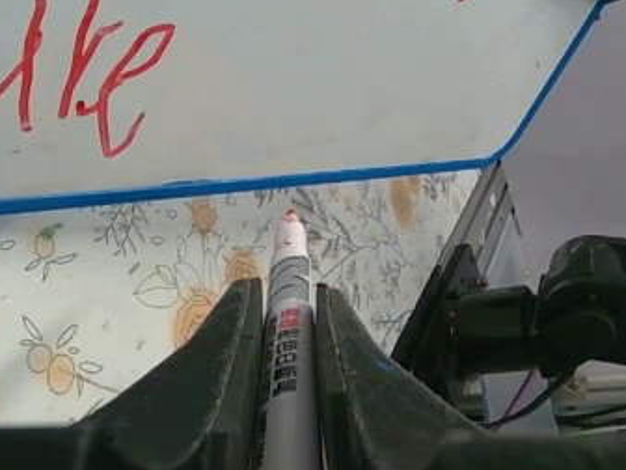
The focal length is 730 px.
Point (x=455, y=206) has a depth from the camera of 0.651 m.
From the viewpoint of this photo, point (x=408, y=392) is 0.091 m away.
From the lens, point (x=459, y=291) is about 0.571 m away.
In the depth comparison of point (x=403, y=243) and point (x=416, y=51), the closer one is point (x=416, y=51).
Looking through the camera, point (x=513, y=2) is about 0.286 m away.
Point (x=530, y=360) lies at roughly 0.524 m from the camera.
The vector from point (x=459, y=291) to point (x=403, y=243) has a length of 0.079 m.
